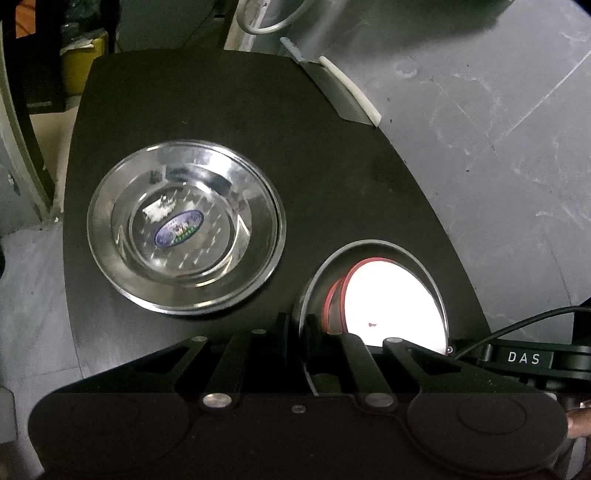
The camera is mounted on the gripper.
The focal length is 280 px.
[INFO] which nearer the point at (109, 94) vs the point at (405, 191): point at (109, 94)
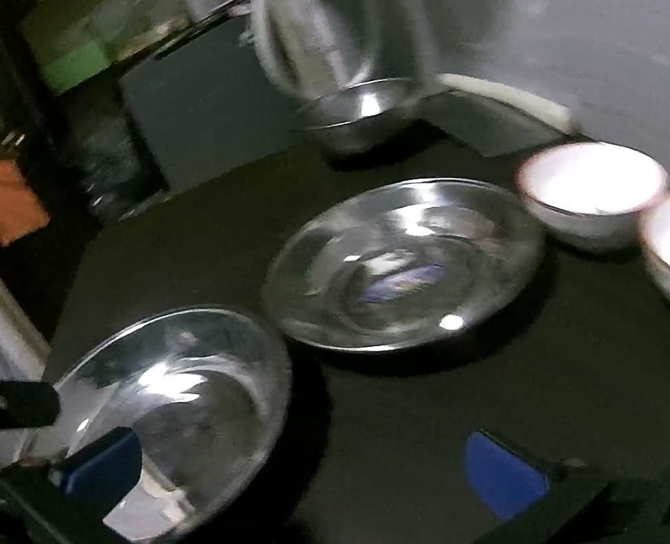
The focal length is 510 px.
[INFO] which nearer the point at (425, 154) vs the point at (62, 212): point at (425, 154)
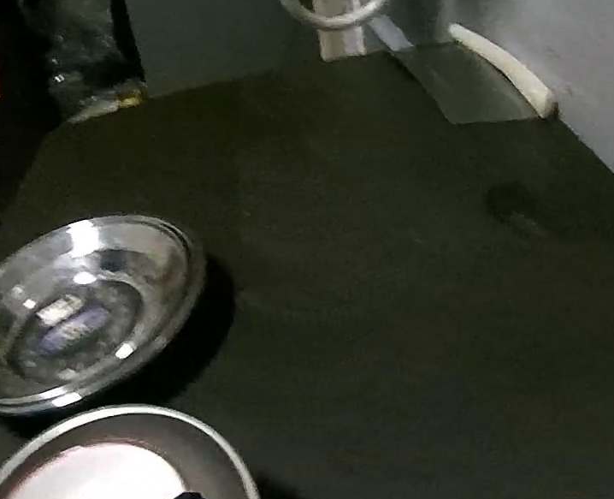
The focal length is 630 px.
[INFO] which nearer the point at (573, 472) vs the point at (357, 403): point at (573, 472)
